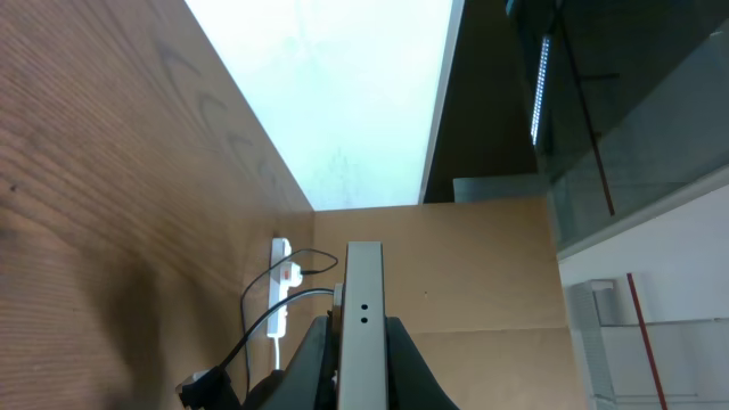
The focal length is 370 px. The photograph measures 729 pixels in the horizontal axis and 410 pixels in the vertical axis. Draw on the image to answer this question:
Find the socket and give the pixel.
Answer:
[280, 289]

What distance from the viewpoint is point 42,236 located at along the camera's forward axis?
27.2 cm

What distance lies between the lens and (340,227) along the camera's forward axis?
4.150 feet

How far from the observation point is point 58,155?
0.288 metres

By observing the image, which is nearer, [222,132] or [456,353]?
[222,132]

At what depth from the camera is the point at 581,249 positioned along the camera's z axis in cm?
223.2

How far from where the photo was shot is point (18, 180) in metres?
0.256

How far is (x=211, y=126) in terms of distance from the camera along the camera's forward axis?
0.550 meters

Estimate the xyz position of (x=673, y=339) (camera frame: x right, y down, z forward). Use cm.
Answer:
(216.7, 95.0, 258.8)

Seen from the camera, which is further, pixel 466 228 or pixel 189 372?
pixel 466 228

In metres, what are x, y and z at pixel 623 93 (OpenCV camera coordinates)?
(1.737, -0.757, 2.481)

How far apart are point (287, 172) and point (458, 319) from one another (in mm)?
664

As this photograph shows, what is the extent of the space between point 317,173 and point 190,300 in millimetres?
594

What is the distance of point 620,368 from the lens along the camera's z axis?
2.865 m

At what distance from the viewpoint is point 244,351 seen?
0.637 meters

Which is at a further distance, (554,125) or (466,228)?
(554,125)

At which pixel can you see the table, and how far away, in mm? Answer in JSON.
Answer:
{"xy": [92, 205], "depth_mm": 320}

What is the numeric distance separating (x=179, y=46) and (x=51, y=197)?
0.273 metres

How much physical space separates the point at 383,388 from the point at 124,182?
381 millimetres
